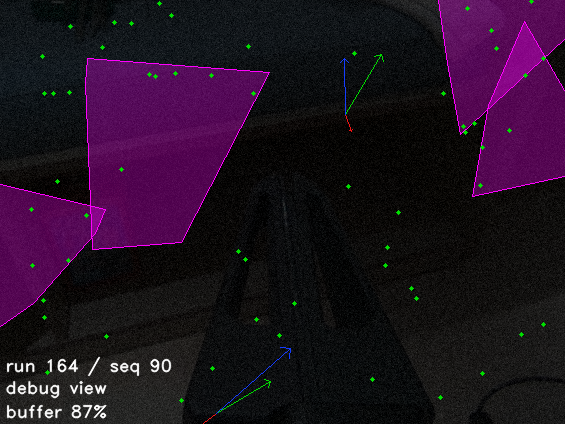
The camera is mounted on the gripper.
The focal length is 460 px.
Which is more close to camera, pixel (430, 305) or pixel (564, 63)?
pixel (430, 305)
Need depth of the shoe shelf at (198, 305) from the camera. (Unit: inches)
31.9
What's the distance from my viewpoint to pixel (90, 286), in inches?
32.0
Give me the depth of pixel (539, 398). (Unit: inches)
31.4
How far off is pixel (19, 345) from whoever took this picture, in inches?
28.9
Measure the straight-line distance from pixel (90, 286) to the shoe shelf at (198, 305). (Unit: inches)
8.0
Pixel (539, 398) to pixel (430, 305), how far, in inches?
9.1
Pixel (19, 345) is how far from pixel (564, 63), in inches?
64.8
